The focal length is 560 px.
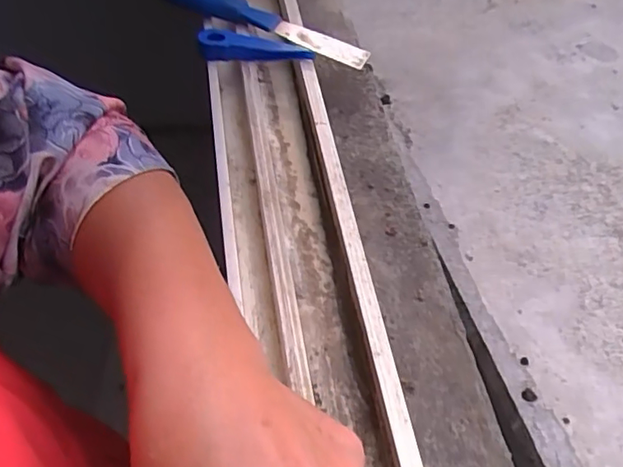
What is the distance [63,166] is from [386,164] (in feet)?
0.706

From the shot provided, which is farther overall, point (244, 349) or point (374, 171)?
point (374, 171)

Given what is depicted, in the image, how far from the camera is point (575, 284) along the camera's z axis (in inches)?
89.69

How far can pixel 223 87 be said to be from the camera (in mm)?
423

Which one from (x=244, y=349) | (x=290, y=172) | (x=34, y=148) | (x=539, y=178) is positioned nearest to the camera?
(x=244, y=349)

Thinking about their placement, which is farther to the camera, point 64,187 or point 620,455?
point 620,455

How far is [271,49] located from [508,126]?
243.5 cm

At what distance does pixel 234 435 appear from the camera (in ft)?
0.597

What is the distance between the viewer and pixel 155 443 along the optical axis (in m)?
0.178

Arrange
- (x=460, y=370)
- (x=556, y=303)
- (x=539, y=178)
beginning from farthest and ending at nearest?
(x=539, y=178)
(x=556, y=303)
(x=460, y=370)

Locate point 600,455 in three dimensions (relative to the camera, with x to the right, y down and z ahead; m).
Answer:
(1.039, 0.797, 2.002)

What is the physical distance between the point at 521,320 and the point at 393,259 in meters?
2.126

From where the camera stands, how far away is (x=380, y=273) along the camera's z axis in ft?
1.133

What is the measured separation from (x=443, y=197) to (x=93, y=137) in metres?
2.410

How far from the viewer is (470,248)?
243.9cm

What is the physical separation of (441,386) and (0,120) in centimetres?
25.6

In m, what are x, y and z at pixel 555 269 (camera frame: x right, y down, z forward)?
(1.011, 0.149, 2.312)

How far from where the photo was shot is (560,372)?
2180 mm

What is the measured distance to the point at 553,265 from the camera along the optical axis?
2.321 metres

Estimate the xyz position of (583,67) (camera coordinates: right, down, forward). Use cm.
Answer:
(122.3, -74.7, 250.8)

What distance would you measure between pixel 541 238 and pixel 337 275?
7.621ft

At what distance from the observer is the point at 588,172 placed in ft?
7.988

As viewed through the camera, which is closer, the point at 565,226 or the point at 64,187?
the point at 64,187
